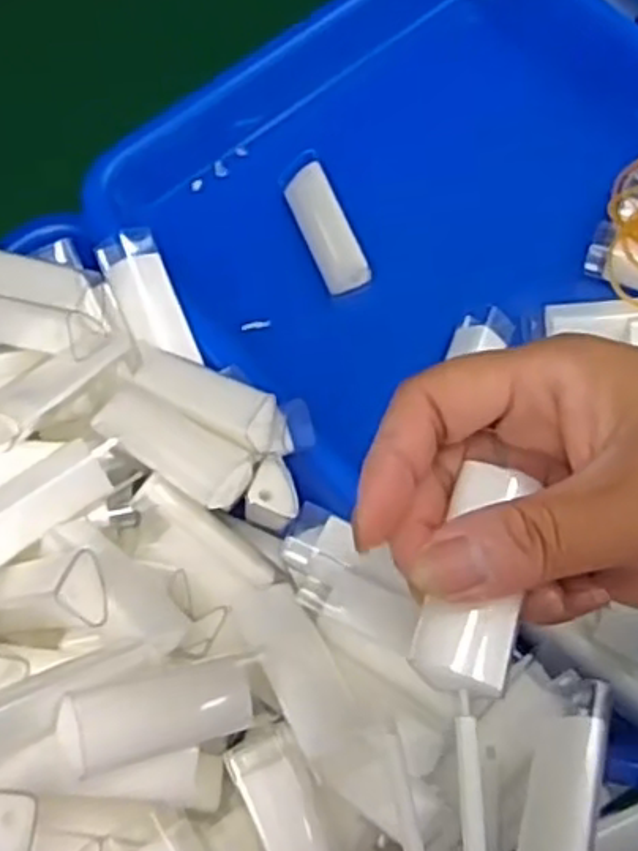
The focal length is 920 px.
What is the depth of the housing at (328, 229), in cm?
39.7
